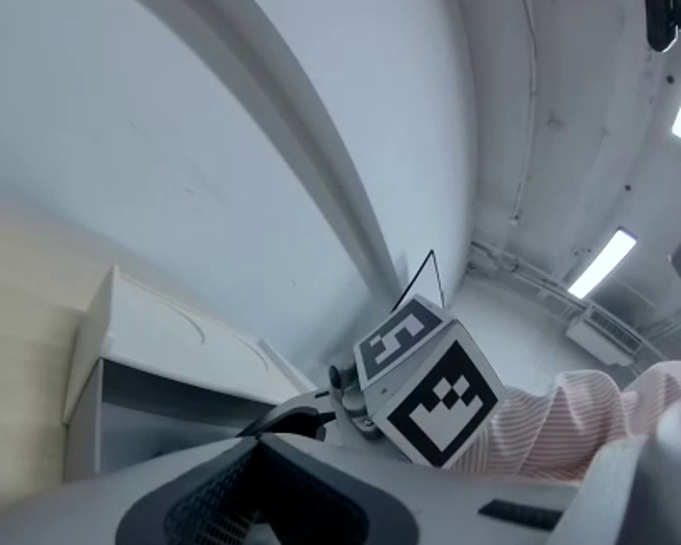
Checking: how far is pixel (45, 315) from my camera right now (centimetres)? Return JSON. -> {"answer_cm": 13.8}
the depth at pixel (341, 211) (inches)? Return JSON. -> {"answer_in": 50.8}
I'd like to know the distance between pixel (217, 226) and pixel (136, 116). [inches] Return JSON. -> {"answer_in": 16.7}
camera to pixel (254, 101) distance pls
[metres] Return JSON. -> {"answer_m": 0.720}
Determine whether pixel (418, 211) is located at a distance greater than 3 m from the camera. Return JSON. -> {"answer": false}
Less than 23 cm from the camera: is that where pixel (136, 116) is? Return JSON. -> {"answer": false}
